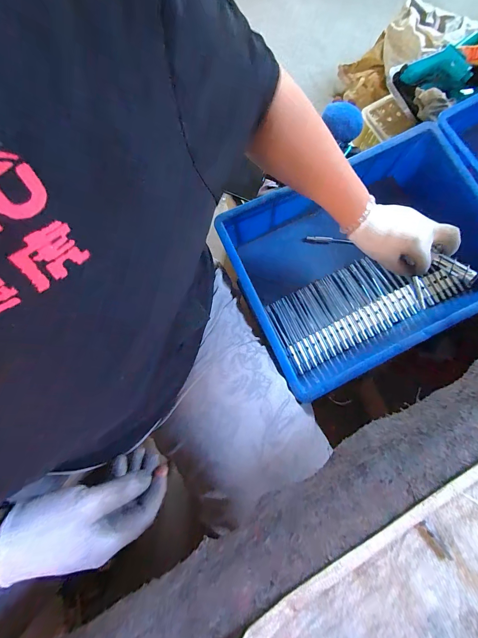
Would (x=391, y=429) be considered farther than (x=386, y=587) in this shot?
Yes

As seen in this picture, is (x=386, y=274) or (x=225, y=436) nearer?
(x=225, y=436)

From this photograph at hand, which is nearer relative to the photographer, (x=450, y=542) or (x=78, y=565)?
(x=450, y=542)

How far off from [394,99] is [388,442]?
0.709 m

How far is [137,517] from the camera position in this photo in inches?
12.81

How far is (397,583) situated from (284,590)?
0.259 ft

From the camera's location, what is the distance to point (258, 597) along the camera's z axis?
9.05 inches

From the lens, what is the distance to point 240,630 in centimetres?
22.5

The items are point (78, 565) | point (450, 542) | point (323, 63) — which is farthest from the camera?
point (323, 63)

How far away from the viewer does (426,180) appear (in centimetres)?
43.8

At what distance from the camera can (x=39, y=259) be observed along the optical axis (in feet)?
0.415

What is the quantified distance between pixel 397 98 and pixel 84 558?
0.896 m

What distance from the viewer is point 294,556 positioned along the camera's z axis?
0.230 meters

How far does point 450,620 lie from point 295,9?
1.512m

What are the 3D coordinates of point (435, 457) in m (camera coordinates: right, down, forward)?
(0.150, 0.099, 0.225)

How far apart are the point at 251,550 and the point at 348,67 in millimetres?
1187

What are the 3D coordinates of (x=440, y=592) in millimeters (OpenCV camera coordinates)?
(142, 182, 222)

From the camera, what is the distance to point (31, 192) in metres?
0.111

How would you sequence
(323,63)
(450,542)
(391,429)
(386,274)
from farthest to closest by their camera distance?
(323,63), (386,274), (391,429), (450,542)

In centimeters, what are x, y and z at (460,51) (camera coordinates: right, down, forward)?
(47.9, -58.0, 48.6)

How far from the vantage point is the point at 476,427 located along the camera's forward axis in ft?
0.729

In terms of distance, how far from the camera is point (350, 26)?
2.739 ft

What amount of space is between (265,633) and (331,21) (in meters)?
1.487
